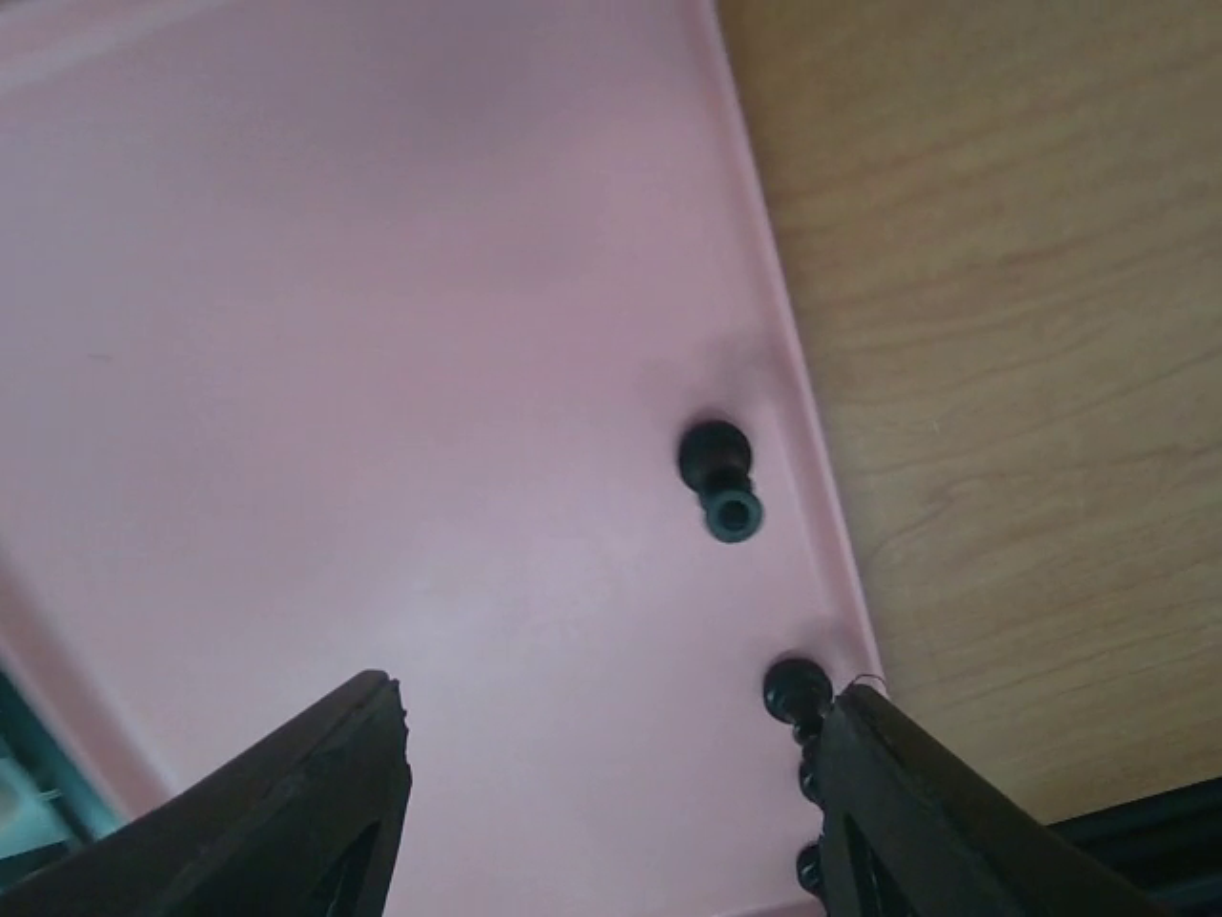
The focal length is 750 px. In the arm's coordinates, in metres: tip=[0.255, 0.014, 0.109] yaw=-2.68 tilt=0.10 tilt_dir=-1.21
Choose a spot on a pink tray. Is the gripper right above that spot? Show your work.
Pink tray: at (384, 285)
Where the gripper would land: (619, 453)
Gap right in the image ≈ -0.055 m
Gap up in the image ≈ 0.042 m
Image right, in the arm's axes = (cos(yaw), sin(yaw)) = (cos(-2.68), sin(-2.68)) = (-0.895, -0.445)
Image up, in the arm's axes = (-sin(yaw), cos(yaw)) = (0.445, -0.895)
Move = gap right · image right + gap up · image up = -0.055 · (-0.895, -0.445) + 0.042 · (0.445, -0.895) = (0.068, -0.013) m
New position = tip + move = (0.255, 0.014) + (0.068, -0.013) = (0.323, 0.001) m
Distance to move = √(0.068² + (-0.013)²) = 0.069 m
Lined up (within 0.02 m)? 0.069 ≥ 0.02, so no
